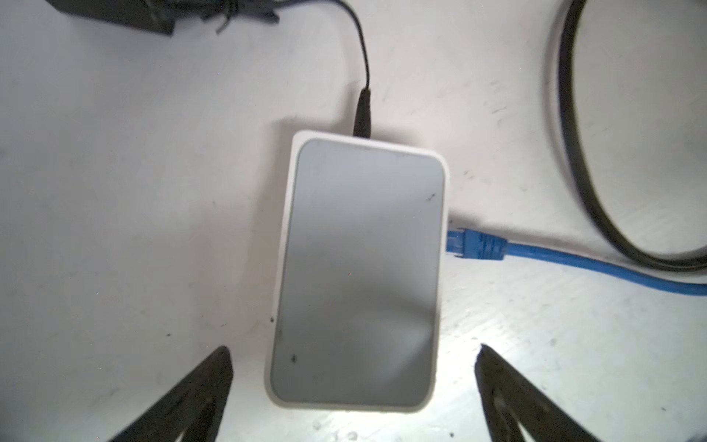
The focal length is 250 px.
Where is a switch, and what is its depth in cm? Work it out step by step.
Position in the image: (359, 268)
Edge pixels: (278, 267), (438, 282)
Apparent size = √((438 - 278)² + (282 - 267)²) = 161 px
True size ≈ 6.7 cm
Depth = focal length · true size / apparent size = 250 · 6.7 / 161 = 10.4 cm
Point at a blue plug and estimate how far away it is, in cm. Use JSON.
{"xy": [471, 244], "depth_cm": 11.5}
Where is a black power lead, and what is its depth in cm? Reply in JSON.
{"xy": [361, 104], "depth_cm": 12.1}
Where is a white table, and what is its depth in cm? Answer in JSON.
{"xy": [114, 192], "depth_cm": 11.3}
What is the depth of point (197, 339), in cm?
11.3
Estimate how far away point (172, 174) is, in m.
0.116
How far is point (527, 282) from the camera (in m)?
0.133
